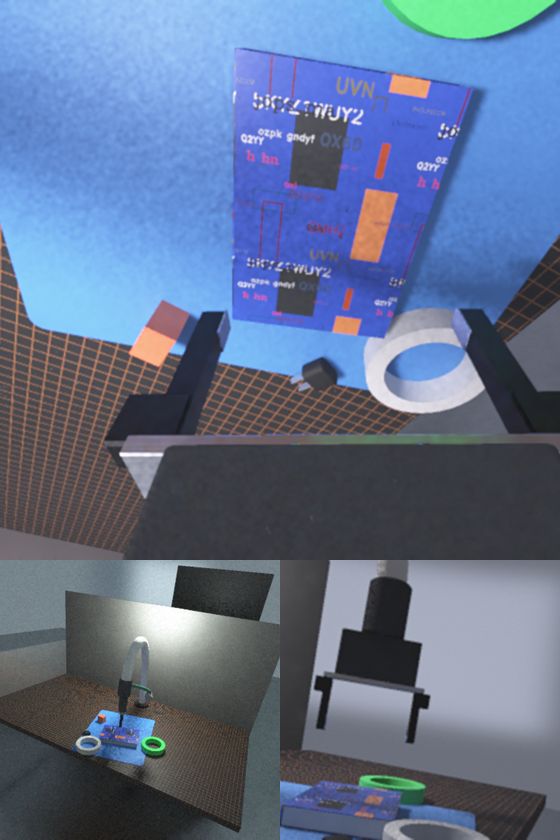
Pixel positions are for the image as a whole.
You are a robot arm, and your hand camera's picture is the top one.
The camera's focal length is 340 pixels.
Find the real distance, not the image one, between the charger at (316, 375) and the block at (160, 333). Answer in a sentence.
Answer: The Euclidean distance from the charger at (316, 375) to the block at (160, 333) measures 13.5 cm.
What is the depth value of the block at (160, 333)? Answer in a sentence.
Answer: The z-distance from the camera to the block at (160, 333) is 27.2 cm.
does the charger at (316, 375) sit further than 60 cm away from the lens
Answer: Nope.
Which one is farther, camera-wise: the book at (331, 188) or point (20, 393)? Answer in a sentence.
Answer: When the book at (331, 188) and point (20, 393) are compared by camera distance, the farther is point (20, 393).
Can you tell me whether point (312, 335) or point (171, 70) is closer to the camera? Answer in a sentence.
Answer: Weighing point (312, 335) against point (171, 70) for camera distance, the nearer is point (171, 70).
